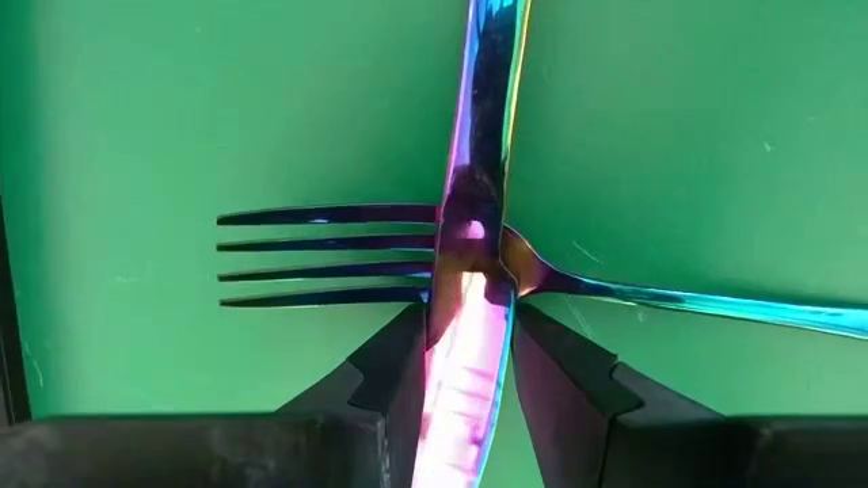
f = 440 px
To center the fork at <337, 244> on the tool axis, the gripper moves 3.3 centimeters to the left and 2.2 centimeters up.
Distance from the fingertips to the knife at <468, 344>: 1.0 centimeters.
